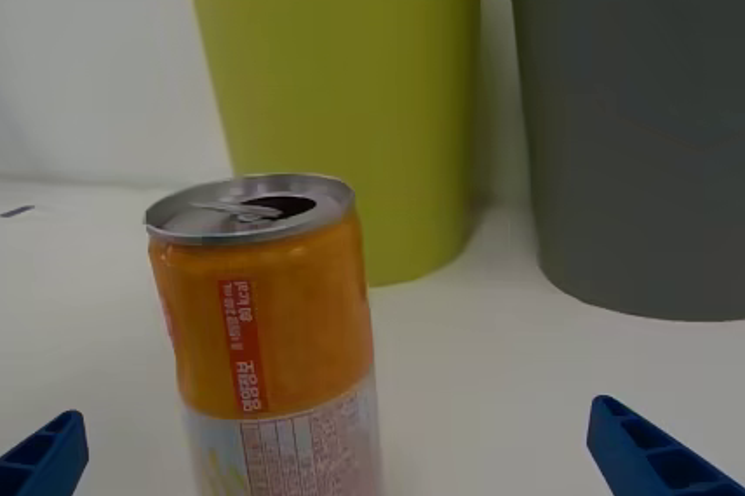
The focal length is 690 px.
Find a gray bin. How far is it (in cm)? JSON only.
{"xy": [641, 73], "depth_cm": 32.1}
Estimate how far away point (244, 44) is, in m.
0.40
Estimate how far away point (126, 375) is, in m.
0.37
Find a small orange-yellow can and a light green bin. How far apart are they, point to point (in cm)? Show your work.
Small orange-yellow can: at (279, 422), depth ≈ 15.9 cm
Light green bin: at (343, 79), depth ≈ 39.1 cm
Gap in the image plane ≈ 13.2 cm
Depth gap = 39.1 - 15.9 = 23.2 cm
Total distance = √(gap in the image plane² + depth gap²) = √(13.2² + 23.2²) = 26.7 cm
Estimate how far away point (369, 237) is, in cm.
43.2
